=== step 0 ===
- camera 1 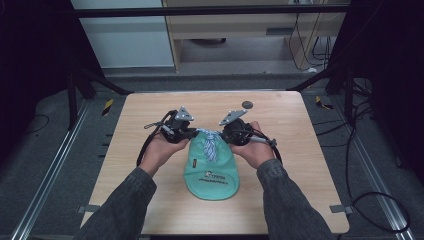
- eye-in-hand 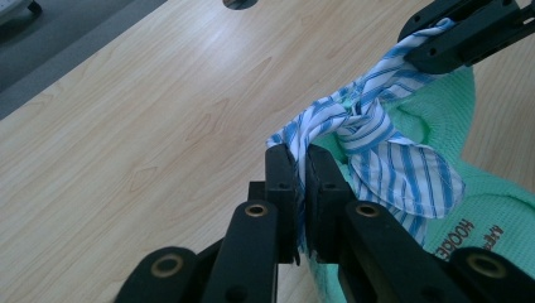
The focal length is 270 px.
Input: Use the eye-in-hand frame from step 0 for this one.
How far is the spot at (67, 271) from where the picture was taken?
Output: 8.7 in.
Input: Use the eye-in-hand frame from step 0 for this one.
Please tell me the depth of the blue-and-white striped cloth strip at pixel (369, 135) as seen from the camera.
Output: 4.2 in.
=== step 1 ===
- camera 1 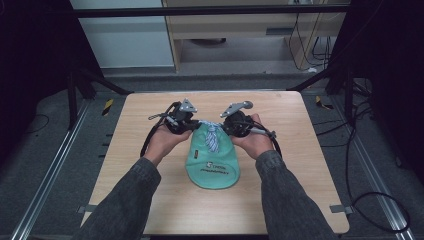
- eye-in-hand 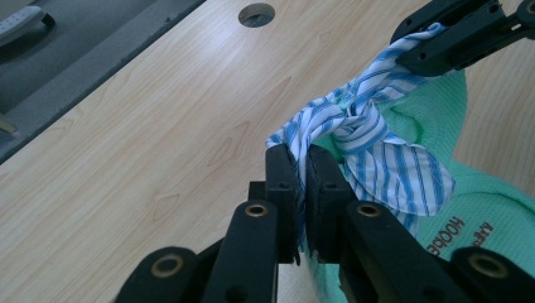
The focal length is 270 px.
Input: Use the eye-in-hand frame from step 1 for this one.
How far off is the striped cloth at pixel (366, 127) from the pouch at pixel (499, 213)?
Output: 6.9 in.
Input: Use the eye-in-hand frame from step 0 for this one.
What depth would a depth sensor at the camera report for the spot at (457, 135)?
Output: 5.8 in.
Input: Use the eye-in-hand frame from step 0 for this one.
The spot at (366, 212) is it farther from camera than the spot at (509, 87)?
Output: No.
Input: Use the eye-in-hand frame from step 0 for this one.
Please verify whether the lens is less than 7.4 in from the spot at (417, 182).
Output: Yes.
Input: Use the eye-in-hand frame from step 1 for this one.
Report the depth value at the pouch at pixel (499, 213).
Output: 8.0 in.
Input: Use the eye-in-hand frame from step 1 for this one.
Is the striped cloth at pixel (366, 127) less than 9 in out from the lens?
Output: Yes.
